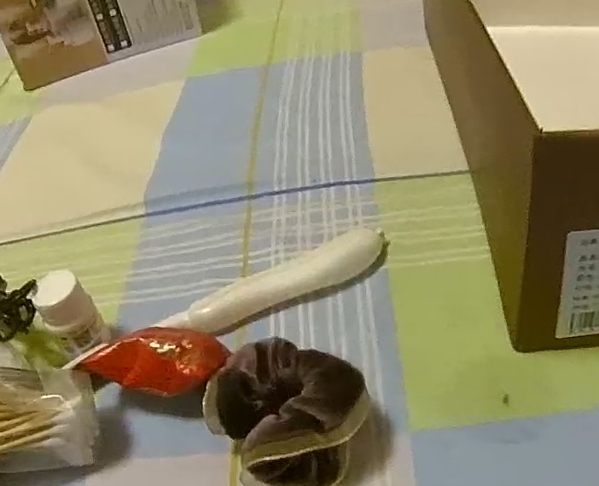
The distance between the camera and the surface at (114, 321) comes out to 34cm.
The camera sees the surface at (139, 2) at a depth of 55cm.
Seen from the camera, the surface at (281, 191) lies at a depth of 39cm.
